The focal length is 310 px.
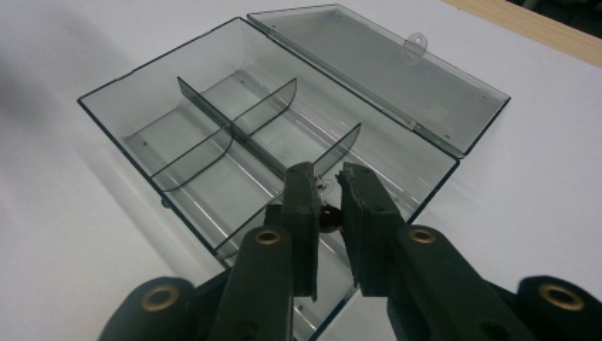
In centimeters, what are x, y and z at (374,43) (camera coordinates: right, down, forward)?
(6.8, -11.7, 28.5)

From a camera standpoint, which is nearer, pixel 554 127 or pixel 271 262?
pixel 271 262

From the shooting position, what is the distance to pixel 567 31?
34.1 cm

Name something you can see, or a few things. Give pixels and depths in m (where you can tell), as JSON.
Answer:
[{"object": "small dark brown bead", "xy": [328, 218]}, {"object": "box", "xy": [163, 121], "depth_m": 0.228}]

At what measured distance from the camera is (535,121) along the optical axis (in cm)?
24.0

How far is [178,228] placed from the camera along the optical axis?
185 mm

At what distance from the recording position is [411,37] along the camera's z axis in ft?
0.956

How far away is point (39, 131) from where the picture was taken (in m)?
0.220

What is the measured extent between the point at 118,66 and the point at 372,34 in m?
0.228

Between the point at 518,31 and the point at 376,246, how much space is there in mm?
385

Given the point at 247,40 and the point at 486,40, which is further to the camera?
the point at 486,40

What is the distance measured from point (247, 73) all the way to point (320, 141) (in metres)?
0.091

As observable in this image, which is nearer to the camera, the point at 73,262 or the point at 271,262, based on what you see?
the point at 271,262

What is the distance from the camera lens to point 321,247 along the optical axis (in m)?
0.180

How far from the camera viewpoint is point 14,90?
24.1 cm

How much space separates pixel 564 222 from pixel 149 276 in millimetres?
253

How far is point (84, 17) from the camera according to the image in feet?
0.958

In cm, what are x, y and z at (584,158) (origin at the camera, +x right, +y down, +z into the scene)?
(20.5, -0.8, 22.2)
